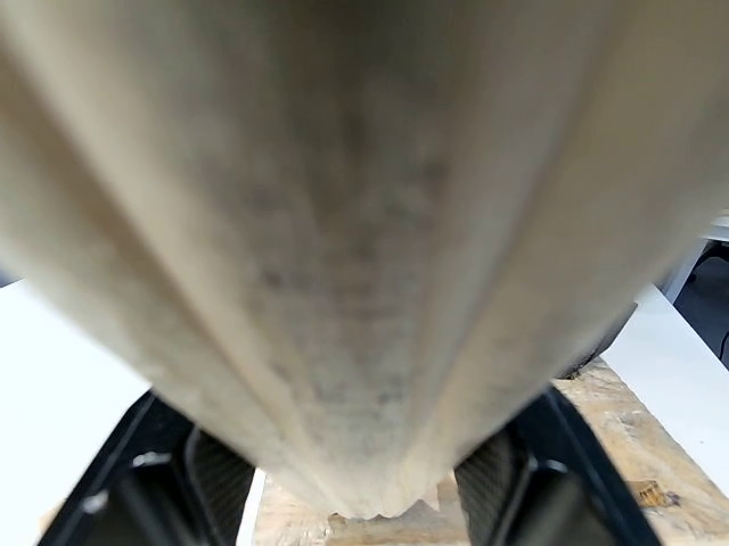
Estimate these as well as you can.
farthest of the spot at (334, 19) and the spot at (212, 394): The spot at (212, 394)
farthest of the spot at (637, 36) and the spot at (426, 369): The spot at (426, 369)
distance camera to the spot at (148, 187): 39 mm
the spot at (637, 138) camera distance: 36 mm
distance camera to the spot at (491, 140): 36 mm
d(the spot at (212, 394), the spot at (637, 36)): 70 mm
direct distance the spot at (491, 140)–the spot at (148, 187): 38 mm
